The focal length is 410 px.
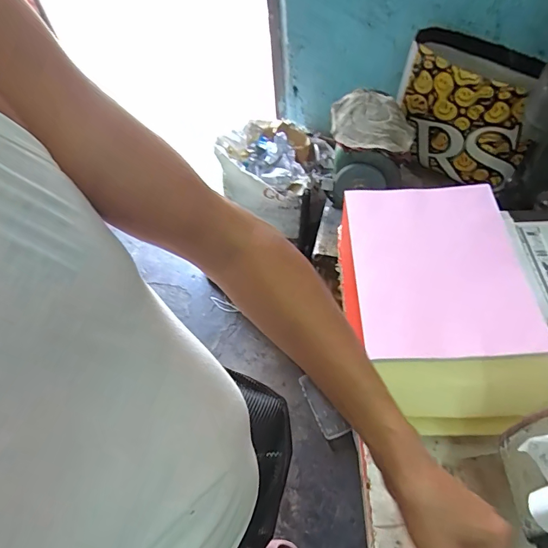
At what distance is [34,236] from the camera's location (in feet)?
0.64

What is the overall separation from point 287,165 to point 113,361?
3.880 ft

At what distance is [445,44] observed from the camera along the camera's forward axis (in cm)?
105.2

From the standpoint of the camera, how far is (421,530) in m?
0.29

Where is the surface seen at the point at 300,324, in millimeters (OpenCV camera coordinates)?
(22, 42, 337)

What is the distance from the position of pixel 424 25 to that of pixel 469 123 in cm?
28.6

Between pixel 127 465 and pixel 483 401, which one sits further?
pixel 483 401

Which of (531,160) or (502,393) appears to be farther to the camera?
(531,160)

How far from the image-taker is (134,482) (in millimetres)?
237

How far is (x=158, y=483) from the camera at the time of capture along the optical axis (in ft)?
0.85

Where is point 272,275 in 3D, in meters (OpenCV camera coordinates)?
(0.000, 0.002, 0.336)

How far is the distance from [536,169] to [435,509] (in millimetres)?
807

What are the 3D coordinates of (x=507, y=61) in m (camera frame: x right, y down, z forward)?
(0.567, -0.513, 1.002)

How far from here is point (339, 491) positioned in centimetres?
128.4

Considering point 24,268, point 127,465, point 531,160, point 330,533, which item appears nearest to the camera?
point 24,268

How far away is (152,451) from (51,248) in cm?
13.6

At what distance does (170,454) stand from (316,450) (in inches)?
47.53

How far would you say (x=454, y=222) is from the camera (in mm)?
556

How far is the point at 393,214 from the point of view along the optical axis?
59.2 cm

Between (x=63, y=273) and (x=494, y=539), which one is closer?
(x=63, y=273)

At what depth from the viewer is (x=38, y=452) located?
18.4cm

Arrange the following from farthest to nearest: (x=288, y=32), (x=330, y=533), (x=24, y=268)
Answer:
1. (x=288, y=32)
2. (x=330, y=533)
3. (x=24, y=268)

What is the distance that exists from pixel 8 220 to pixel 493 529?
35.9cm
